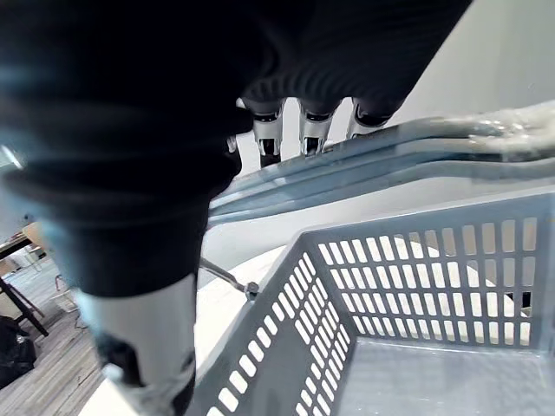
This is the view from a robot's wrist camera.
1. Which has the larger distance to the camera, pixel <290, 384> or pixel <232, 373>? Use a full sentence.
From the camera's viewpoint, the farther of pixel <290, 384> and pixel <232, 373> is pixel <290, 384>.
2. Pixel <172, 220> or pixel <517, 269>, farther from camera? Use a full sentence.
Of pixel <172, 220> and pixel <517, 269>, the more distant from the viewpoint is pixel <517, 269>.
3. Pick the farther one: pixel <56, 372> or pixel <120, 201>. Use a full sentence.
Between pixel <56, 372> and pixel <120, 201>, the one lying at greater depth is pixel <56, 372>.
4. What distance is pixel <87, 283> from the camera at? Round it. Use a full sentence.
The distance between the lens and pixel <87, 283> is 3 inches.
